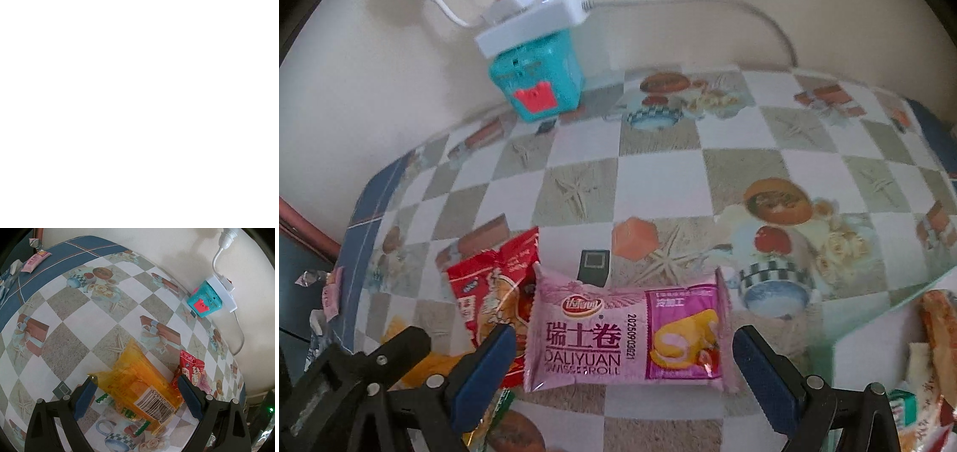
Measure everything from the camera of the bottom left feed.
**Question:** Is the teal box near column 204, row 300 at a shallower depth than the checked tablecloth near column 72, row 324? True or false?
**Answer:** False.

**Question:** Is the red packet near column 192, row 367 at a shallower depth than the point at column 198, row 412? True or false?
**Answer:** False.

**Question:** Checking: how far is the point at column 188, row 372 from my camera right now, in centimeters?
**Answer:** 13.8 centimeters.

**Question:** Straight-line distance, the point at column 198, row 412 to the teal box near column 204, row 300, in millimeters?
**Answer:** 265 millimeters.

